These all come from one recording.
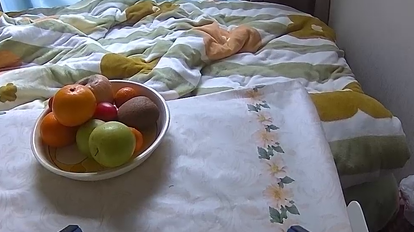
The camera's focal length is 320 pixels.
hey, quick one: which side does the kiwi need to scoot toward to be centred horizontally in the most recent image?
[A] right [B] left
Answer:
A
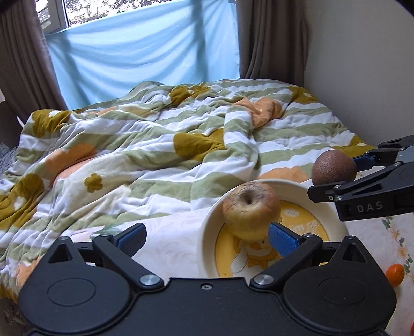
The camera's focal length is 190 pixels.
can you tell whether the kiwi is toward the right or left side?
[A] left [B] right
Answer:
B
